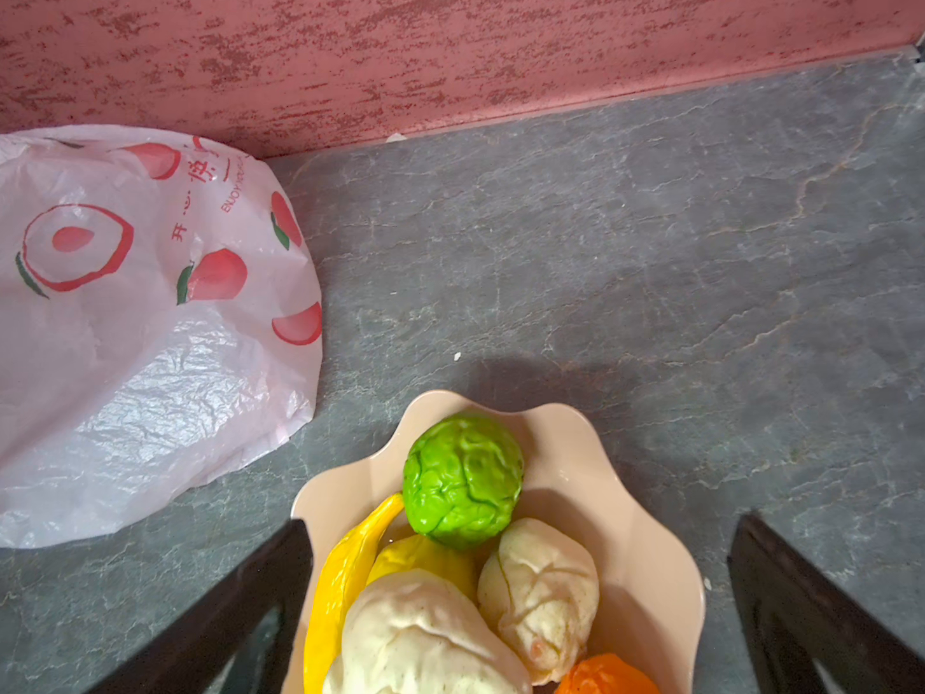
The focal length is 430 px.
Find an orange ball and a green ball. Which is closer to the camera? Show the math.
Orange ball: at (608, 668), depth ≈ 20.1 cm
Green ball: at (464, 467), depth ≈ 22.7 cm
Compare the depths: 20.1 < 22.7
Closer to the camera: orange ball
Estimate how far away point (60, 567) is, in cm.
35.7
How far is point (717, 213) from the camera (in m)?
0.388
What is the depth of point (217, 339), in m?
0.333
